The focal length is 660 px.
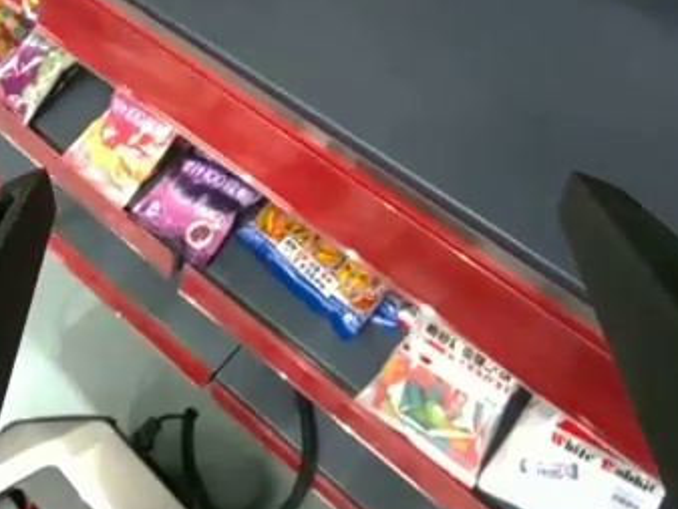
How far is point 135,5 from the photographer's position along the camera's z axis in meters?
0.308

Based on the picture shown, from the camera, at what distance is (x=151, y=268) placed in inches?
43.72

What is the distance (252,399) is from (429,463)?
1.525 ft

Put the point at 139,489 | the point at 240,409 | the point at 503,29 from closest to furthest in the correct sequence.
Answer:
1. the point at 503,29
2. the point at 139,489
3. the point at 240,409

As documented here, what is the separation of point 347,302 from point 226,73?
39.3 centimetres

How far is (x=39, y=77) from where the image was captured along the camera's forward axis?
774 millimetres

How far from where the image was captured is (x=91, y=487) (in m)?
0.877

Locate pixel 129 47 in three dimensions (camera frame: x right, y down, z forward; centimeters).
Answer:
(-10.5, -10.3, 31.5)

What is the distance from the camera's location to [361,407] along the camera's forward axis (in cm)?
64.6

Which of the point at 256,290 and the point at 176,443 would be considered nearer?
the point at 256,290

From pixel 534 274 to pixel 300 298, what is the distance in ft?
1.433

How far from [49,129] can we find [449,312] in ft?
2.178

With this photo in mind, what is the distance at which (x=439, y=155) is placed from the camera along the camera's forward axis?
274mm

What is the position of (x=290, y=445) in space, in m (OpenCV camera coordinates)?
(-0.077, 0.289, 1.018)

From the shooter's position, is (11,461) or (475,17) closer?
(475,17)

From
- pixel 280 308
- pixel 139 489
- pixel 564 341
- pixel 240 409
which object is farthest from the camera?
pixel 240 409

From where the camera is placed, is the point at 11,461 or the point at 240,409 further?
the point at 240,409

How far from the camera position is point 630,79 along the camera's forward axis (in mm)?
294

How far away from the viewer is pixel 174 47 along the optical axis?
0.299 metres

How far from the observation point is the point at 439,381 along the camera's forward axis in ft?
2.073

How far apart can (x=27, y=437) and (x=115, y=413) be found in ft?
0.763

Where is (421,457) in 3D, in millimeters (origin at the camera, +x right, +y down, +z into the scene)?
(72, 186, 632)

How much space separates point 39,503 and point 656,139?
882 millimetres
